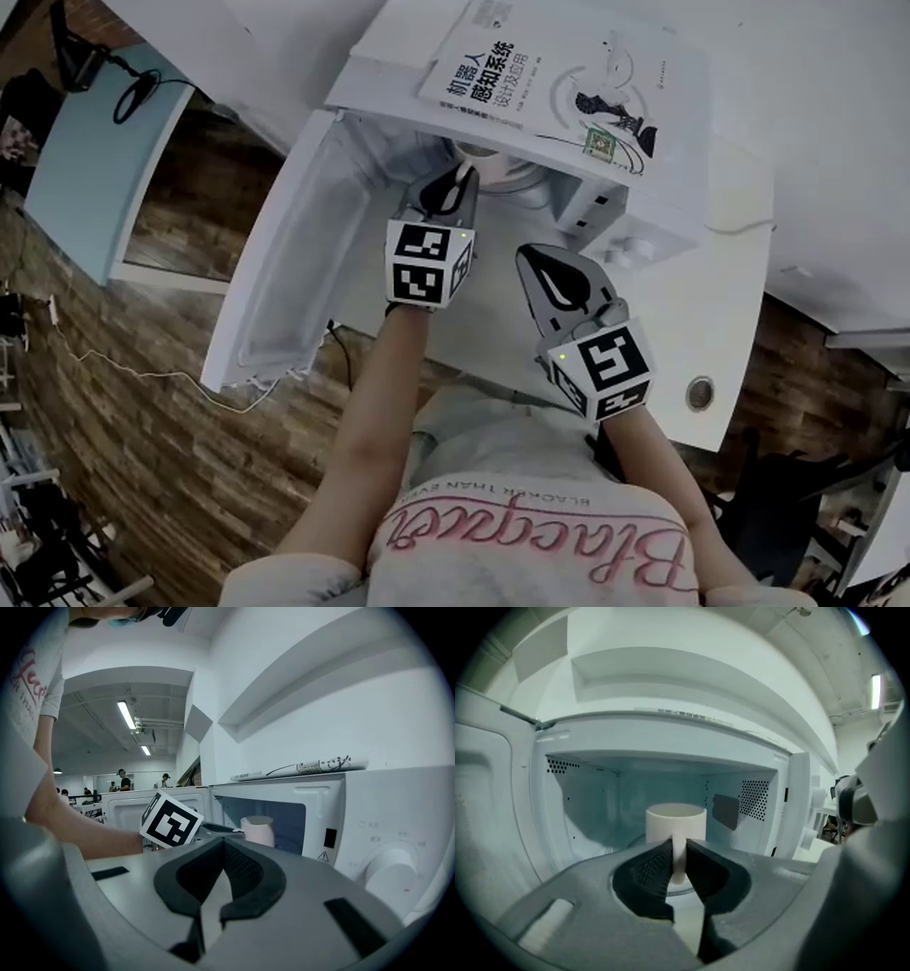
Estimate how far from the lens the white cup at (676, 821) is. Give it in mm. Approx. 114 millimetres
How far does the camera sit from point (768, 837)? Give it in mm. Approx. 132 millimetres
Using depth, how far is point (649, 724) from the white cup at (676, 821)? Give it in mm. Approx. 98 millimetres
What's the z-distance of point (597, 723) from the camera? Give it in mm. Approx. 71 millimetres
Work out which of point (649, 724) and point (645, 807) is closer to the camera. Point (649, 724)
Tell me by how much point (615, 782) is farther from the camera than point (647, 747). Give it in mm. Approx. 221 millimetres
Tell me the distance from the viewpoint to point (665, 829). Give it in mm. Approx. 115 millimetres
